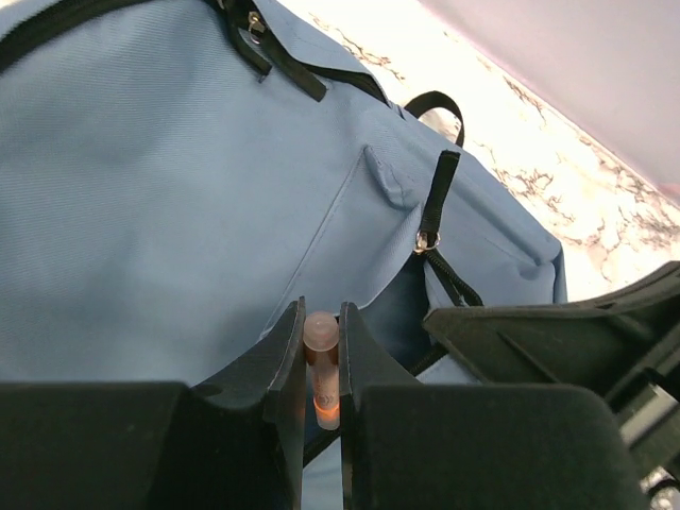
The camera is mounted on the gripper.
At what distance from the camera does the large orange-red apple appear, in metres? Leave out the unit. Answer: not in the image
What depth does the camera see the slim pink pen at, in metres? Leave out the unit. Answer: 0.13
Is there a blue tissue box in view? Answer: no
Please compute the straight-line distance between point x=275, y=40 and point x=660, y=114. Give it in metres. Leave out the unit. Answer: 0.45
